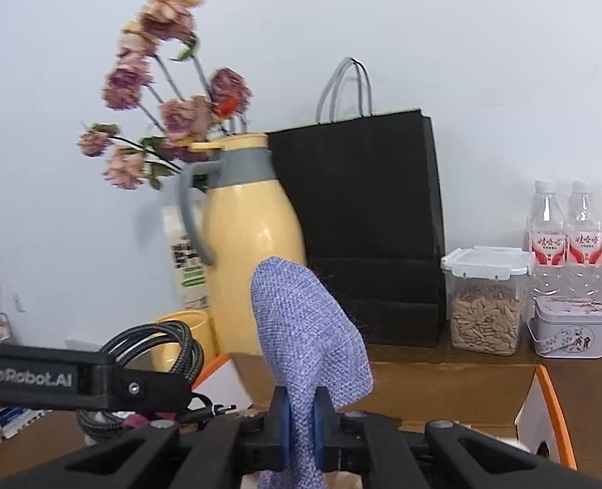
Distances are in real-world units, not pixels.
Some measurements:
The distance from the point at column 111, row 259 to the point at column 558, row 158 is 104.1 centimeters.
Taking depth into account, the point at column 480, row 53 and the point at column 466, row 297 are 38.2 centimeters apart.
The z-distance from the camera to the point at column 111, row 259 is 99.2 centimeters.
